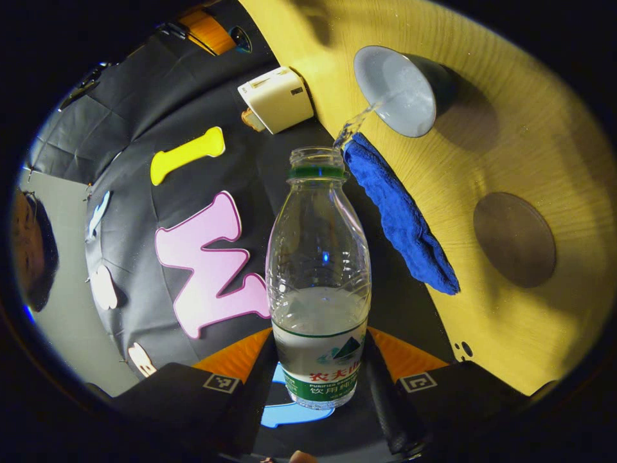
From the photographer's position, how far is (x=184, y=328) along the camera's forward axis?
417 millimetres

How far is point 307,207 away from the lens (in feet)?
0.330

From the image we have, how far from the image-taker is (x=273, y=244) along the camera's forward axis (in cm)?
10.7

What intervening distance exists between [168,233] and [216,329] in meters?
0.321

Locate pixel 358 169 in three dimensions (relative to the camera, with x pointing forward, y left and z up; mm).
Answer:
(424, -109, 155)

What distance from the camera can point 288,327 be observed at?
100 mm

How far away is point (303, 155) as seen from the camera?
102 millimetres

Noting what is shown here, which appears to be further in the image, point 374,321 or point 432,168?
point 374,321

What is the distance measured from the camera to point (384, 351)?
96mm

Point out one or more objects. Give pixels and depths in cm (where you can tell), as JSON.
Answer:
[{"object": "folded blue towel", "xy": [401, 218], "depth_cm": 35.4}, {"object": "round dark coaster", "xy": [513, 239]}, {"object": "yellow wooden table", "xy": [520, 128]}, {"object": "open teacup", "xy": [401, 90]}, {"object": "clear plastic water bottle", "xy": [319, 270]}, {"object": "white toaster", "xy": [276, 98], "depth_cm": 40.6}]

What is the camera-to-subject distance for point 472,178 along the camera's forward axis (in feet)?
0.457

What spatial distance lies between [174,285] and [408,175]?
1.939 feet

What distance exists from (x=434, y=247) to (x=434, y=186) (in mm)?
128

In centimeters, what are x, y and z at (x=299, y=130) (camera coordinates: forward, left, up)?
(52.0, 2.8, 32.6)

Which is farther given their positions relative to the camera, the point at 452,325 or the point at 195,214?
the point at 195,214

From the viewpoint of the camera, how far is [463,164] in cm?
14.1

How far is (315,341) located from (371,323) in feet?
1.225

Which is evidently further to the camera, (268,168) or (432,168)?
(268,168)
